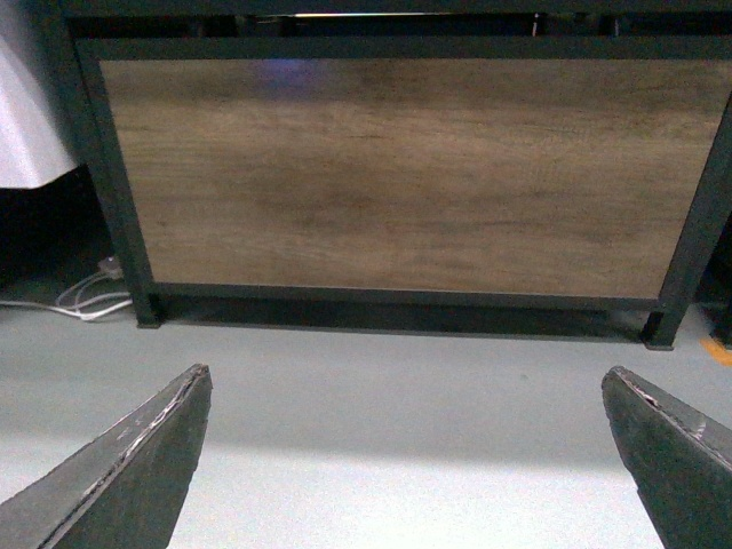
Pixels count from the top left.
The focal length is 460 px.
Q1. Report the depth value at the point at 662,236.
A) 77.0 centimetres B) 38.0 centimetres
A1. A) 77.0 centimetres

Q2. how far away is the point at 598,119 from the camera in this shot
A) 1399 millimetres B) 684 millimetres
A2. B) 684 millimetres

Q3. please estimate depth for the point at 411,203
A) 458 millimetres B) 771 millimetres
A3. B) 771 millimetres

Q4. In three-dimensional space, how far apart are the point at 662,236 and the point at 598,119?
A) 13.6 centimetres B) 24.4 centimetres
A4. B) 24.4 centimetres

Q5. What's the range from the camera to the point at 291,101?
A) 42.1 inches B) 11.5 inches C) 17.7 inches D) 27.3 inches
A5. D) 27.3 inches

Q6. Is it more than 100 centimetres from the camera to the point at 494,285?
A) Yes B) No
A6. B) No

